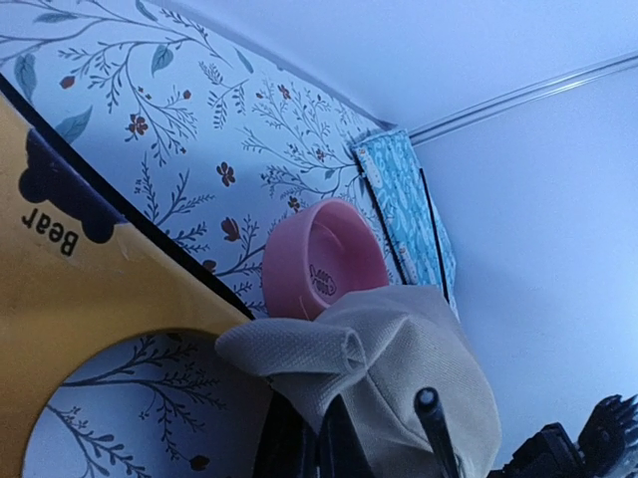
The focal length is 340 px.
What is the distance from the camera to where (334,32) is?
0.356m

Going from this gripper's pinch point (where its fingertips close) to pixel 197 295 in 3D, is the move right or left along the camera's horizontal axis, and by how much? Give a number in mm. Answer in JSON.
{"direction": "left", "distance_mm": 47}

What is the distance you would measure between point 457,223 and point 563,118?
0.365 metres

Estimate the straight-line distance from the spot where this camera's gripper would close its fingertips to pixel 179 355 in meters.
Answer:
0.093

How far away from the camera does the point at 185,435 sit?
5.55 inches

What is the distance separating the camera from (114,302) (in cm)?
9.5

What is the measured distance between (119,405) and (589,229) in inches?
32.85

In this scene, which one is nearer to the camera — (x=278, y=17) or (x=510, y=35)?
(x=278, y=17)

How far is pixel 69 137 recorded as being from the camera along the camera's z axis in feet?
0.431

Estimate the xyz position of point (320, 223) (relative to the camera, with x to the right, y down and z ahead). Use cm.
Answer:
(0.4, -0.9, 28.1)

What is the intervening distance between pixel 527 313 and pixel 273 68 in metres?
0.722

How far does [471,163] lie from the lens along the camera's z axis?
28.66 inches

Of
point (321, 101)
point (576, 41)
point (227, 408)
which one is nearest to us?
point (227, 408)

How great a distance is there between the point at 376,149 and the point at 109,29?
37.0 centimetres

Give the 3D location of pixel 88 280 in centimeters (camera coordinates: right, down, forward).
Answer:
(-7.1, 1.4, 8.9)

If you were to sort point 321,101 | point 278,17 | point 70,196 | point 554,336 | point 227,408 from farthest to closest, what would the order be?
1. point 554,336
2. point 321,101
3. point 278,17
4. point 227,408
5. point 70,196

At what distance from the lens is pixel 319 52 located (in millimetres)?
390

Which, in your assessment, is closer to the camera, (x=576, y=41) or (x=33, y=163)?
(x=33, y=163)

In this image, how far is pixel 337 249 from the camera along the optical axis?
0.299 metres

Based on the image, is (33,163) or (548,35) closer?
(33,163)

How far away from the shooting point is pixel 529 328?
0.659m

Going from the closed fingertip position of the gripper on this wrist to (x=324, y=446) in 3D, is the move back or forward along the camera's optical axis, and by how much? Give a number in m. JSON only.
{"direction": "back", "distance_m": 0.027}

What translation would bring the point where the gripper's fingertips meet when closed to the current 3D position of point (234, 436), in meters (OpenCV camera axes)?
(-0.046, 0.062, 0.070)

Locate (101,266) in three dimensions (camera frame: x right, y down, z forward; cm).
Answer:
(-6.9, 1.0, 9.5)

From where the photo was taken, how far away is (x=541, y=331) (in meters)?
0.643

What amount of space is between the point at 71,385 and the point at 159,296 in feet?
0.199

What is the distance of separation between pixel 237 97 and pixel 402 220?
0.959 ft
